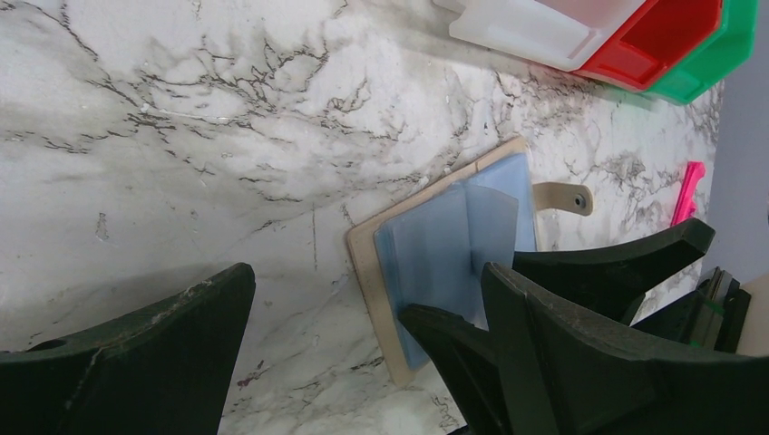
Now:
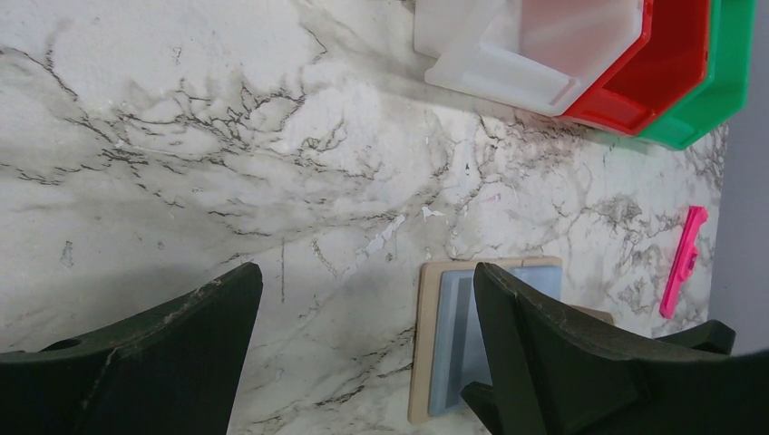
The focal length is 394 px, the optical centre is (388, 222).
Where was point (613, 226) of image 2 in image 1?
[619, 183]
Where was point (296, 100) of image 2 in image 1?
[319, 57]
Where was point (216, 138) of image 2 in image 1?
[242, 99]
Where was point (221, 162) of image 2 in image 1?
[249, 125]
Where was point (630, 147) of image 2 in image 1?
[635, 103]
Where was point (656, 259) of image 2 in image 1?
[657, 215]
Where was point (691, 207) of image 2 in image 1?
[689, 163]
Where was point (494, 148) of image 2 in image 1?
[510, 106]
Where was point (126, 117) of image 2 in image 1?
[149, 78]
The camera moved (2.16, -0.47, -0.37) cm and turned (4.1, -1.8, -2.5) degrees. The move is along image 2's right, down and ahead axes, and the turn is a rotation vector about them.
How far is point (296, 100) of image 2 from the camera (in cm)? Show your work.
In image 1: (319, 57)
Lens distortion: small
Without the rotation = (319, 57) rotated by (-4.1, 1.8, 2.5) degrees = (340, 87)
Shift in x = 340 - 296 = 44 px
Pixels from centre = 340 - 388 = -48 px
Depth = (focal length * move right - pixels from centre * move ahead) / shift = (394 * 2.16 - (-48) * (-0.37)) / 44 = (851.04 - 17.76) / 44 = 833.28 / 44 = 18.9 cm
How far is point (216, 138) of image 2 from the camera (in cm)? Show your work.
In image 1: (242, 99)
Lens distortion: small
Without the rotation = (242, 99) rotated by (-4.1, 1.8, 2.5) degrees = (263, 125)
Shift in x = 263 - 216 = 47 px
Pixels from centre = 263 - 388 = -125 px
Depth = (focal length * move right - pixels from centre * move ahead) / shift = (394 * 2.16 - (-125) * (-0.37)) / 47 = (851.04 - 46.25) / 47 = 804.79 / 47 = 17.1 cm
